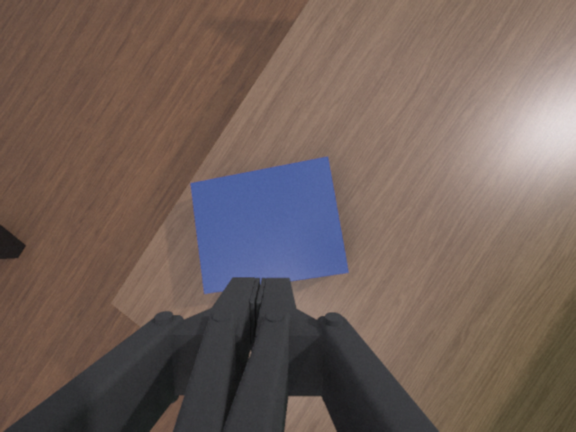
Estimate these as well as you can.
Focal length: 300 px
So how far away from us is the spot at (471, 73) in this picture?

~467mm

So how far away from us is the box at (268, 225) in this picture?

~416mm

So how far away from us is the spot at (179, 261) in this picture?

~505mm

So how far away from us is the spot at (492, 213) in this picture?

~445mm

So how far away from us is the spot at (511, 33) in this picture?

~465mm

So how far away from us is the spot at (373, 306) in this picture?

~456mm

